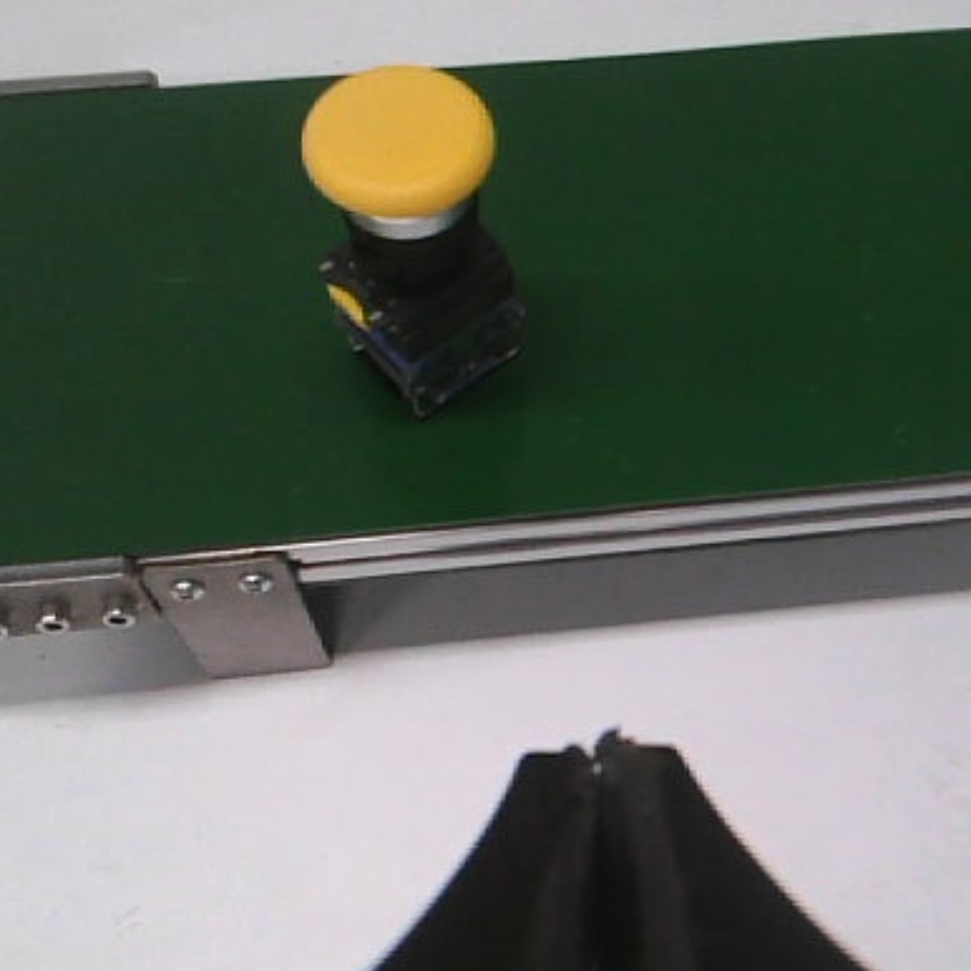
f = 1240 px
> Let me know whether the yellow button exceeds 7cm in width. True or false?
false
